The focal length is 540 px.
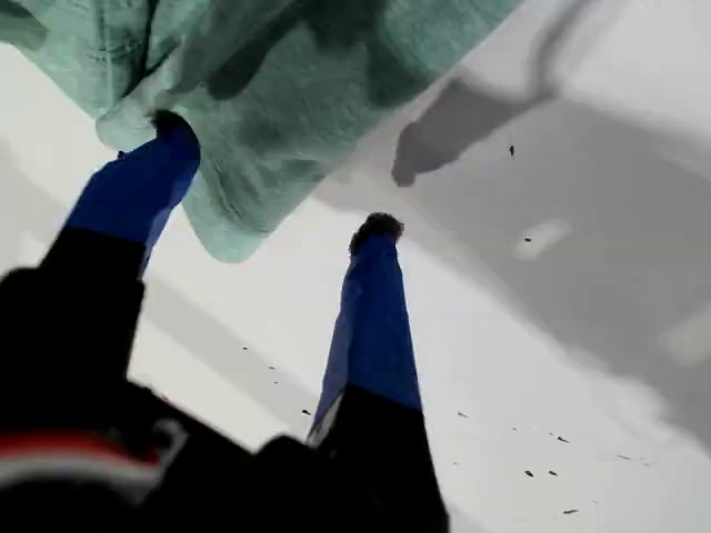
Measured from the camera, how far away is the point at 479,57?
11.1cm

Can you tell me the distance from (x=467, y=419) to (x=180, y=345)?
11.5cm

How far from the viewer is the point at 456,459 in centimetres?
20.4

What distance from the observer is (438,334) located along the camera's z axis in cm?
16.5

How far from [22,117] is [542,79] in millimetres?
150

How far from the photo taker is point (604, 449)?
17.2cm

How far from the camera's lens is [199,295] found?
194mm

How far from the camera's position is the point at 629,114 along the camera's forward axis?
0.355 feet

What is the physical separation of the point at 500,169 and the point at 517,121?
0.01 m

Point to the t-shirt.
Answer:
[288, 100]

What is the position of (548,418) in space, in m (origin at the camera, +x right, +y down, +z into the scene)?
(0.061, 0.047, 0.172)

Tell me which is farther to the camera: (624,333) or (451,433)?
(451,433)

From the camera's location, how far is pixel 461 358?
0.17 metres

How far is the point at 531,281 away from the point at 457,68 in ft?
0.19

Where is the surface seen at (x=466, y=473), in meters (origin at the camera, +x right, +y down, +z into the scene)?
(0.043, 0.078, 0.207)

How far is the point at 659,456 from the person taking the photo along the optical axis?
165 mm

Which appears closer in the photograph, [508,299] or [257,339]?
[508,299]

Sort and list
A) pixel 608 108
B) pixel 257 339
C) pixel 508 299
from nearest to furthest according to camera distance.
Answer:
pixel 608 108
pixel 508 299
pixel 257 339
